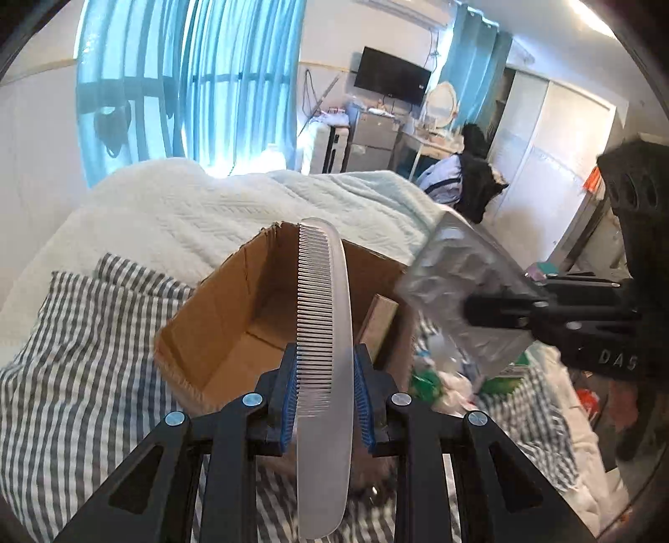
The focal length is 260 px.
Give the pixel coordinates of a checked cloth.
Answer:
(84, 376)

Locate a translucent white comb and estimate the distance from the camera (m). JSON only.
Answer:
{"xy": [322, 326], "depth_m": 0.116}

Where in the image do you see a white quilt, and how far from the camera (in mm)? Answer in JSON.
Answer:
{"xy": [209, 209], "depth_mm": 585}

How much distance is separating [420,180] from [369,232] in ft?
5.744

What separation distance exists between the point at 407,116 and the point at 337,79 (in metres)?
0.831

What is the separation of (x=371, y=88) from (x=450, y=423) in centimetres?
265.6

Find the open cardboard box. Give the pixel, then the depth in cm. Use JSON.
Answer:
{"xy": [218, 318], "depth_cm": 31.4}

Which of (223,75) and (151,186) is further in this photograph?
(223,75)

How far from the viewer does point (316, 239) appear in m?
0.140

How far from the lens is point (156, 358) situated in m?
0.201

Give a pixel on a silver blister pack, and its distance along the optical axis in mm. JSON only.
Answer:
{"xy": [456, 293], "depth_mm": 138}

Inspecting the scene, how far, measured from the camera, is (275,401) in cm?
7.6

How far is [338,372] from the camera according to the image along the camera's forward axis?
0.106 meters

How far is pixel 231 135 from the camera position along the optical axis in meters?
2.087

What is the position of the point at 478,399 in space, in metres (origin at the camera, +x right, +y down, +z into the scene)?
(0.266, 0.203, 0.357)

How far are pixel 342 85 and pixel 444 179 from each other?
4.249 feet

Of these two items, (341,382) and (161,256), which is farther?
(161,256)

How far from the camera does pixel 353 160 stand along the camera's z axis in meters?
2.091

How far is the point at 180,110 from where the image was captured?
1.465 m

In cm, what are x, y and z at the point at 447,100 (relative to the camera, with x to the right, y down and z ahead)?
(129.2, -195.6, 200.4)

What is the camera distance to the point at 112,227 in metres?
0.421

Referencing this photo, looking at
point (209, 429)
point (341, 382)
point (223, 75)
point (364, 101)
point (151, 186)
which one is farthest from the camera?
point (364, 101)
